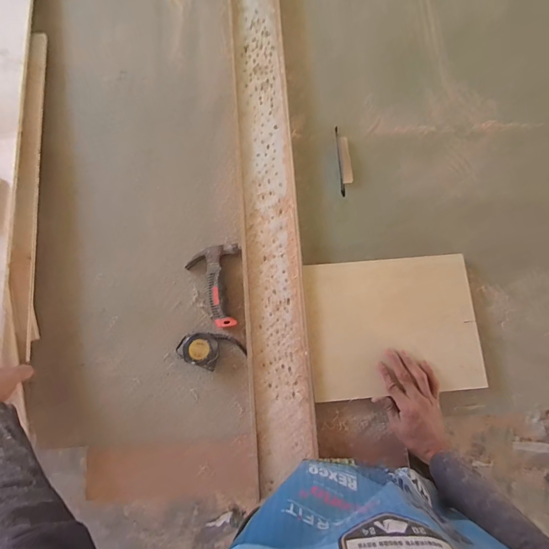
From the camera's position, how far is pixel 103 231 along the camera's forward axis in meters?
0.665

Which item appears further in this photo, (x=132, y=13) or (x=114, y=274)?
(x=132, y=13)

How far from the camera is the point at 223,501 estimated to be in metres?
1.255

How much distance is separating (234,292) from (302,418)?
0.844 ft

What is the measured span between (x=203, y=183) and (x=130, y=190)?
0.148m

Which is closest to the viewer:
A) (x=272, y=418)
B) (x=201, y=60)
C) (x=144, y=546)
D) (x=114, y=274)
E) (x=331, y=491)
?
(x=331, y=491)

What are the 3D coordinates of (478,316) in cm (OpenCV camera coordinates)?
(38.5, 7.9, 62.6)

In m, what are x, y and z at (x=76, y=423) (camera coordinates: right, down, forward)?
(-0.350, 0.263, 0.588)

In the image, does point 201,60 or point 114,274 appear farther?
point 201,60

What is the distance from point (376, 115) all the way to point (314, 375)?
552 millimetres

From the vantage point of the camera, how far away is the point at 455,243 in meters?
0.668

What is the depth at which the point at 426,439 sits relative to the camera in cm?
54.4

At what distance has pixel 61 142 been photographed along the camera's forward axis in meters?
0.670

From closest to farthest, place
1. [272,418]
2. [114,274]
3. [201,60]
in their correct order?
[272,418] → [114,274] → [201,60]

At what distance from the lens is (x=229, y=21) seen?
72.4 centimetres

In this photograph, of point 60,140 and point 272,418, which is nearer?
point 272,418

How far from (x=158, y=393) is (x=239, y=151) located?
49.2 cm

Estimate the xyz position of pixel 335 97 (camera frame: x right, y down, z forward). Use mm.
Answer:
(133, -384, 720)

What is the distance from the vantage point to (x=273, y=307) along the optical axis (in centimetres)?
62.2

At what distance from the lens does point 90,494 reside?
0.562 metres

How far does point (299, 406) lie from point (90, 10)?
93.8 centimetres

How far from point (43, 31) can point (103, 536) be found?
4.851 ft

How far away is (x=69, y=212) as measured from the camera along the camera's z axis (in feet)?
2.168
